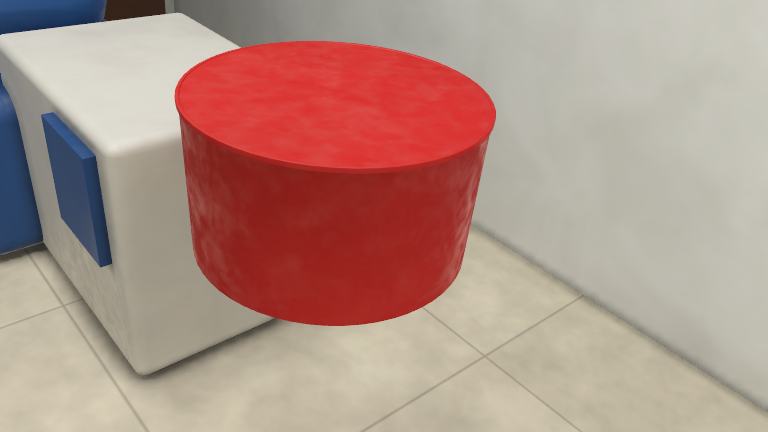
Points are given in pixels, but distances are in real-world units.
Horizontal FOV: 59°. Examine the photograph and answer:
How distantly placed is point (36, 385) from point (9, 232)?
60.1 cm

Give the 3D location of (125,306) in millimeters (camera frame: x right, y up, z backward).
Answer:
(-646, -226, -1696)

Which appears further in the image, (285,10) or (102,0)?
(285,10)

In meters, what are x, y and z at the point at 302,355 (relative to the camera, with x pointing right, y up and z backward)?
(-0.234, -0.401, -1.951)

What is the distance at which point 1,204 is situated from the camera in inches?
81.96

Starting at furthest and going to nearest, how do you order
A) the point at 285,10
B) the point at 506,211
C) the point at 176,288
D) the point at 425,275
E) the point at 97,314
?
1. the point at 285,10
2. the point at 506,211
3. the point at 97,314
4. the point at 176,288
5. the point at 425,275

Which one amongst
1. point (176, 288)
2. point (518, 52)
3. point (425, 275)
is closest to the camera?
point (425, 275)

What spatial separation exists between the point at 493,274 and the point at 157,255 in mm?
1180

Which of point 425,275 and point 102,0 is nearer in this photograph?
point 425,275

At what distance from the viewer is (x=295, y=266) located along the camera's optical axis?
0.97 metres

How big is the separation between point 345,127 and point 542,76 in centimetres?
135.9

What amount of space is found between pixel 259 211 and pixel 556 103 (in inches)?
57.77

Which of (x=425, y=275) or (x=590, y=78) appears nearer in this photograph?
(x=425, y=275)

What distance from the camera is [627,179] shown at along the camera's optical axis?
6.720 feet

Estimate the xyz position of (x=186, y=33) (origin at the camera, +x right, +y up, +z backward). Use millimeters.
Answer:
(-613, 566, -2103)

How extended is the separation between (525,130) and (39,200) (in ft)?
5.17

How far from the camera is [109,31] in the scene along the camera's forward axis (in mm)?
2056

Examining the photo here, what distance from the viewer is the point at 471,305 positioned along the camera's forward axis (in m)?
2.21

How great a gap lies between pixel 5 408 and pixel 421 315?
116.9 centimetres

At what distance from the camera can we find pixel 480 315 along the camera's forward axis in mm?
2172

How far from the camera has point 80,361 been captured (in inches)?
73.09

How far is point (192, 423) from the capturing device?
1714mm

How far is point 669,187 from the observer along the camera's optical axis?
6.402 ft
